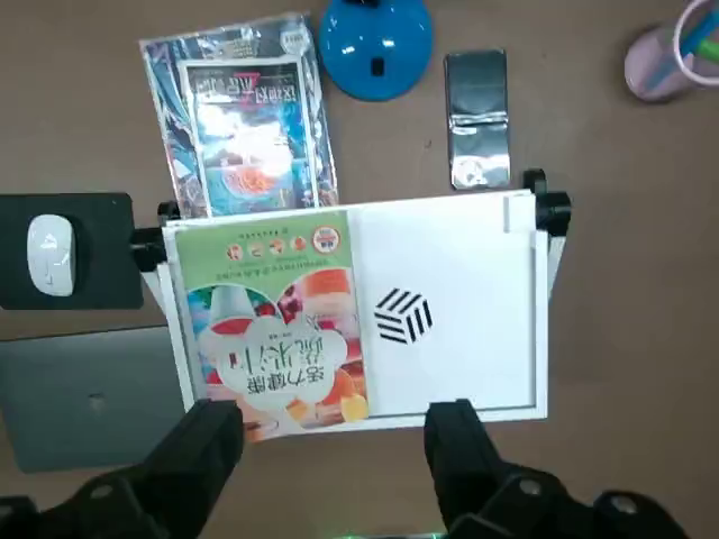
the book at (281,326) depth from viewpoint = 19 inches
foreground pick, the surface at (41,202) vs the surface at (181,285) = the surface at (181,285)
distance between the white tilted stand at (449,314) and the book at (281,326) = 7 inches
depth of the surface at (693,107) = 21 inches
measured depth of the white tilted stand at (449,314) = 19 inches
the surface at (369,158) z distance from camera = 22 inches
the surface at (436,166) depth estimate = 22 inches
